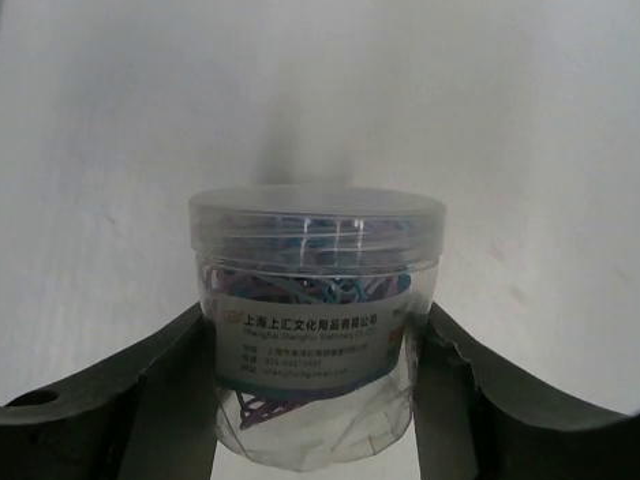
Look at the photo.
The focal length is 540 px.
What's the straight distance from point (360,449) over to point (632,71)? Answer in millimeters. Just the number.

191

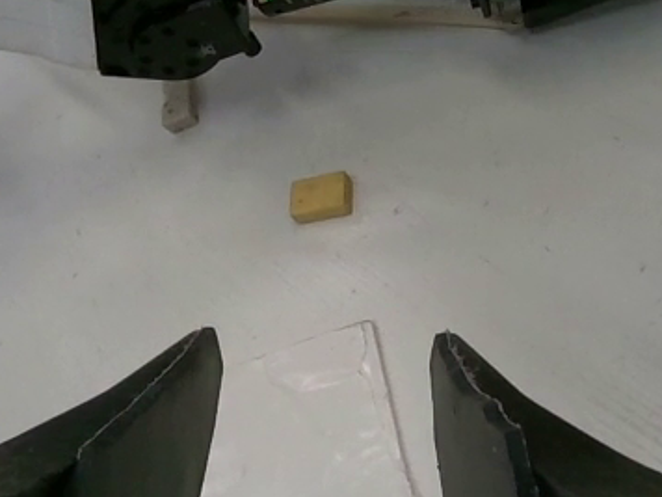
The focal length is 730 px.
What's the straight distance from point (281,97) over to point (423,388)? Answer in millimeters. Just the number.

212

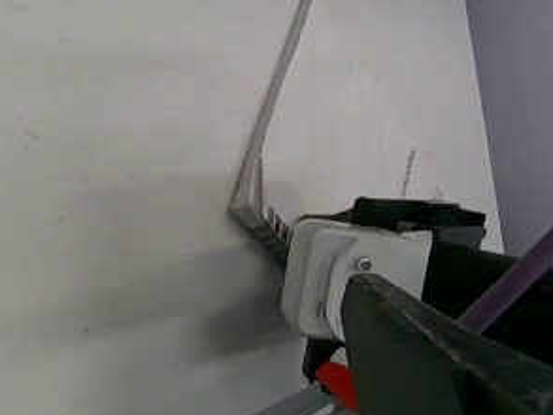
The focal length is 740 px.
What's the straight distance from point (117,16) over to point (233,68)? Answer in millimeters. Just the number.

90

